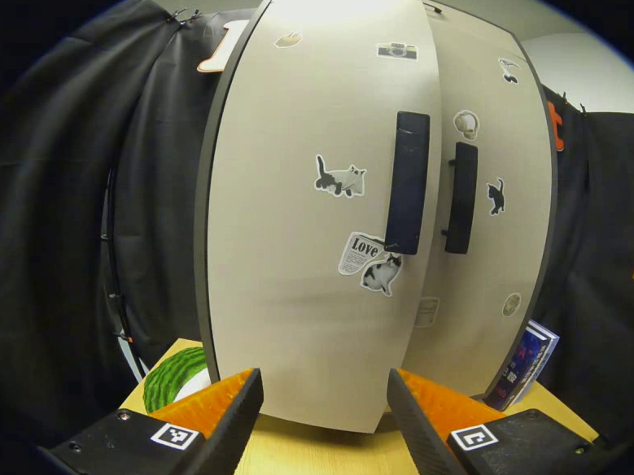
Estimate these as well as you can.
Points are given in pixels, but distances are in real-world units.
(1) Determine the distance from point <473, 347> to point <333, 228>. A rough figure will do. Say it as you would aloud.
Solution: twenty-nine centimetres
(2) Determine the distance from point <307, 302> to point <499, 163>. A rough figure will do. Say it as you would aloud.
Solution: twenty-nine centimetres
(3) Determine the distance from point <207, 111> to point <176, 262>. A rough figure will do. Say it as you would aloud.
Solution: fifty centimetres
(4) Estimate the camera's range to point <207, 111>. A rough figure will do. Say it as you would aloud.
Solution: sixty-two centimetres
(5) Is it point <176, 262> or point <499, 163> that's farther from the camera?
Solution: point <176, 262>
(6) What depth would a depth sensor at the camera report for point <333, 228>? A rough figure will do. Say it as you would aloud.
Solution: twenty-three centimetres
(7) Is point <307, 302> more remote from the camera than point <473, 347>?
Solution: no
